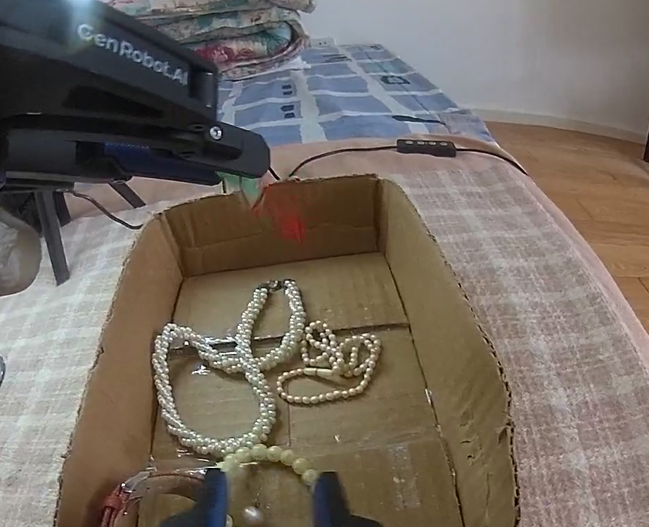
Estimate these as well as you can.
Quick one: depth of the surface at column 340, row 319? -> 26.8 centimeters.
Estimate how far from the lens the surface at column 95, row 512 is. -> 13.6 centimeters.
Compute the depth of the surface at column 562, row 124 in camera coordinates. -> 159.7 centimeters.
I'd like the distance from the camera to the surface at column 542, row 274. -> 29.8 centimeters.
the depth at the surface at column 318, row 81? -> 90.2 centimeters.
